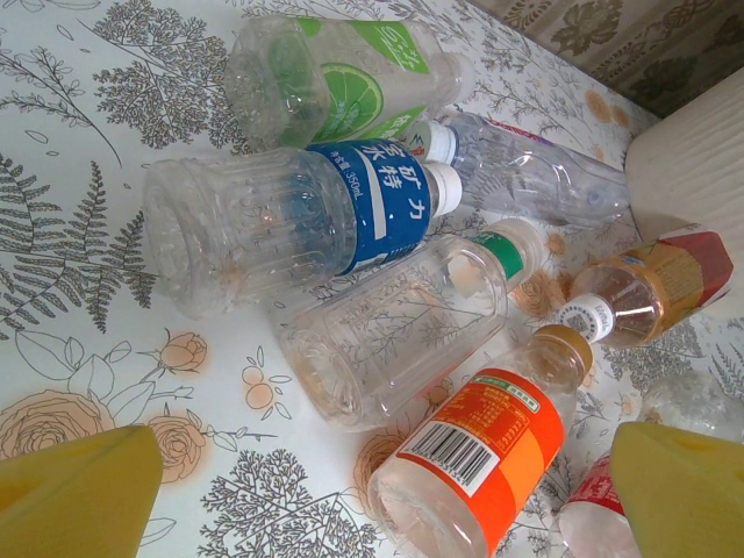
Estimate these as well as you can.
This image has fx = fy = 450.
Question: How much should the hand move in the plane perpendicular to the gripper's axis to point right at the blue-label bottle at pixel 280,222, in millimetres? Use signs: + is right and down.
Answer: -40, -14

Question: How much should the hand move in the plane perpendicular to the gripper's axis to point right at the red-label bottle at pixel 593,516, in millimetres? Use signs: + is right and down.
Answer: +116, +151

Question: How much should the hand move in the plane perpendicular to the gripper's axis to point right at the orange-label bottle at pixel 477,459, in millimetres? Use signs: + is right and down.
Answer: +40, +76

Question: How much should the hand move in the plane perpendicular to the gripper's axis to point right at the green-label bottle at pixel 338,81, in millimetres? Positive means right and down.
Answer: -20, -63

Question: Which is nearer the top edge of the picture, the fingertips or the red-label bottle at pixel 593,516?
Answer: the fingertips

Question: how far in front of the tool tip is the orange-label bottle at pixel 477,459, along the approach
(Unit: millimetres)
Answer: 66

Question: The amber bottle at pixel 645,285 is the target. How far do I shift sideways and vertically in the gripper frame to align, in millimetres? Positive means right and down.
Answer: +174, +60

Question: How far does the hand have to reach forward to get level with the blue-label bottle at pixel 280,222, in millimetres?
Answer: 101

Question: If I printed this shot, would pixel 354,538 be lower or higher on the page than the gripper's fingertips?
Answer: lower

